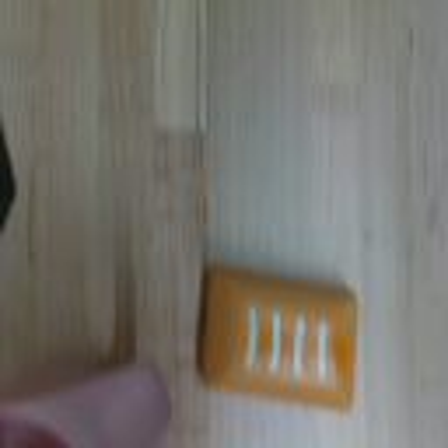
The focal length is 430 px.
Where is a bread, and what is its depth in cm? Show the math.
Pixel: (281, 337)
Opposite edges: (205, 324), (356, 351)
Apparent size = sqrt((356 - 205)^2 + (351 - 324)^2) = 153 px
True size: about 9.0 cm
Distance = focal length * true size / apparent size = 430 * 9.0 / 153 = 25.3 cm
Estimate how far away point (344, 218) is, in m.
0.276
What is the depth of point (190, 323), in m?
0.269
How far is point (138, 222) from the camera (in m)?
0.269
